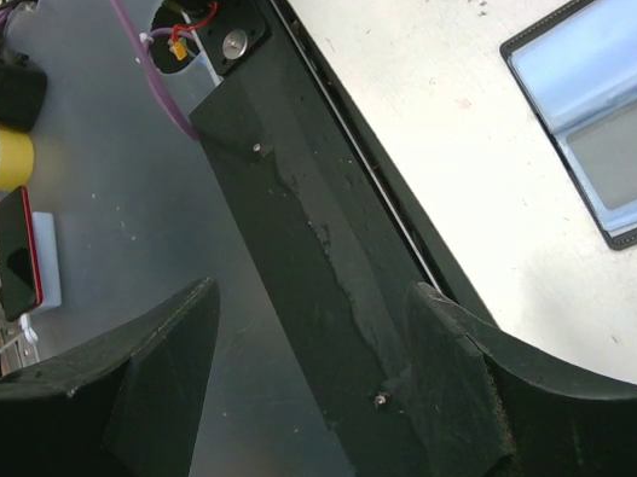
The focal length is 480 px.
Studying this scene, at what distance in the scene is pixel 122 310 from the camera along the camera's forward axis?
53.3 centimetres

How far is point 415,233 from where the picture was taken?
14.19 inches

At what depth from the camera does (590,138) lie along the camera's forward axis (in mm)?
294

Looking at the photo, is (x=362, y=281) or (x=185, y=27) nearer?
(x=362, y=281)

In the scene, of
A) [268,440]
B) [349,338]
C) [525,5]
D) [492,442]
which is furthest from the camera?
[268,440]

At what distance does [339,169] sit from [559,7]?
0.634ft

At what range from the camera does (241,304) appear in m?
0.444

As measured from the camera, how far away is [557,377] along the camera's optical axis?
2.91 inches

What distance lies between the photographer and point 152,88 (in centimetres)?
50.9

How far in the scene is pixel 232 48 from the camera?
1.483 feet

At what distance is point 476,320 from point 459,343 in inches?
0.61

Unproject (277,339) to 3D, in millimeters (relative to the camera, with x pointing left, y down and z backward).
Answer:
(36, 89, -420)

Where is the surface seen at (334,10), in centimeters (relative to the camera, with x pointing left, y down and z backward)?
(-1.4, -19.7, -40.5)

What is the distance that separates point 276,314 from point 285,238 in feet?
0.222

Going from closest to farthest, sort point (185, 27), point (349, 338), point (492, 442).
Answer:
point (492, 442) < point (349, 338) < point (185, 27)

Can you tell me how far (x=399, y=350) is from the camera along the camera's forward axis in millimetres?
361

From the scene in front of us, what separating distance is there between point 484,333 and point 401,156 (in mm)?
283

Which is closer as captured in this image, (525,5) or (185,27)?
(525,5)

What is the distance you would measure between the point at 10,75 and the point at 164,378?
67.7cm

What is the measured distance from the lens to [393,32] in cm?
37.5

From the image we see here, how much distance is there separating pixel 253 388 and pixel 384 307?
15.1 cm

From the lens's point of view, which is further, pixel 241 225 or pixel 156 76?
pixel 156 76

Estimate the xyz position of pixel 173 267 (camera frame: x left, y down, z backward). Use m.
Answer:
(0.150, 0.030, -0.493)
